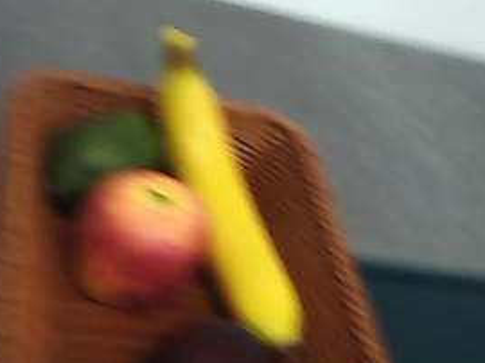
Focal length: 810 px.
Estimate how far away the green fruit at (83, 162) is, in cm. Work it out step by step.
Real size ≈ 7.3 cm
Edge pixels: (45, 182), (155, 126)
Size in pixels = sqrt((155 - 45)^2 + (182 - 126)^2) = 123 px
Depth = focal length * real size / size in pixels = 810 * 7.3 / 123 = 48.1 cm
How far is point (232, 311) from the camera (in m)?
0.447
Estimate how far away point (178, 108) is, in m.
0.477
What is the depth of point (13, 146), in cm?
43.1
